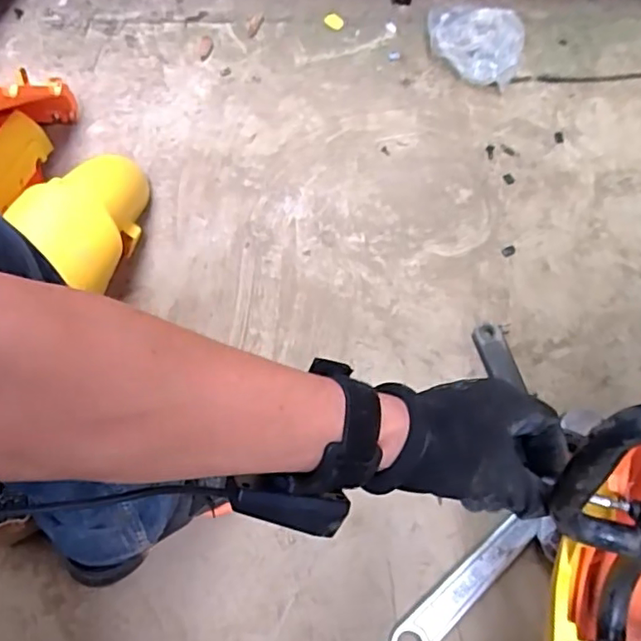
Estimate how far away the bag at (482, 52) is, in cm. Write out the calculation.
Edges: (429, 45), (524, 45)
Actual size ≈ 15.0 cm
Apparent size = 524 - 429 = 95 px
Focal length ≈ 580 px
Depth = focal length * actual size / apparent size = 580 * 15.0 / 95 = 91.6 cm
